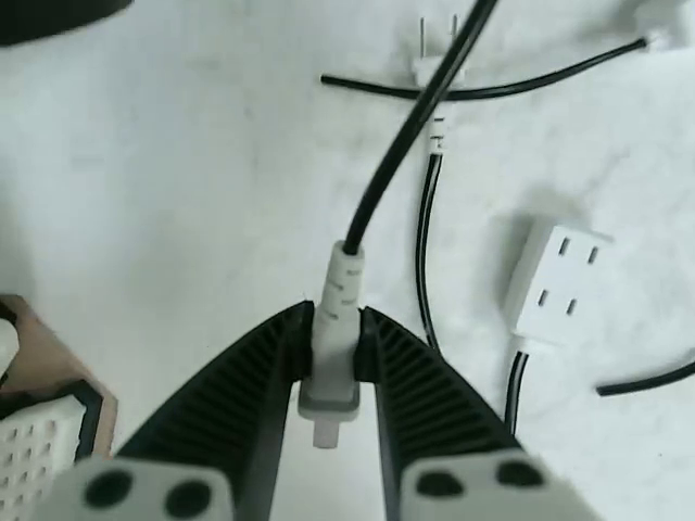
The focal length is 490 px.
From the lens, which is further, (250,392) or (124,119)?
(124,119)

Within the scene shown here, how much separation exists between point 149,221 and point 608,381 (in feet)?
0.704

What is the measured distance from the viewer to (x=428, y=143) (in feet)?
0.701

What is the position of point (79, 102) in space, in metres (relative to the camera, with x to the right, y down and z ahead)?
(-0.113, -0.065, 0.215)

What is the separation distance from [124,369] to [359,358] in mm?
149

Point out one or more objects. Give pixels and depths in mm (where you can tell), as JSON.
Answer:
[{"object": "white outlet socket", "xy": [554, 282], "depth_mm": 203}, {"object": "white two-prong plug", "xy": [339, 277], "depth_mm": 117}, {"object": "loose plug", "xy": [437, 64]}]

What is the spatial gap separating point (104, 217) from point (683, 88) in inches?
10.03

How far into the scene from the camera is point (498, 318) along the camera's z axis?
21.8cm

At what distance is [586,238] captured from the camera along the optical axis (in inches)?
7.88

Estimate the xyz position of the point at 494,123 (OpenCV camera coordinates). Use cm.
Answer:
(6.6, -5.6, 21.2)

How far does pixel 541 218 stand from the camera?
0.695 ft

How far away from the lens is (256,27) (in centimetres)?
21.2

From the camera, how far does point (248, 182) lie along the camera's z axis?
0.709ft

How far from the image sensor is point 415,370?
4.18 inches

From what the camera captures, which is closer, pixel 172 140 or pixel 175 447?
pixel 175 447

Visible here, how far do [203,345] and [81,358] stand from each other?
56mm

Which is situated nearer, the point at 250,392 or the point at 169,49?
the point at 250,392

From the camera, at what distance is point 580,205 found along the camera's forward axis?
214mm
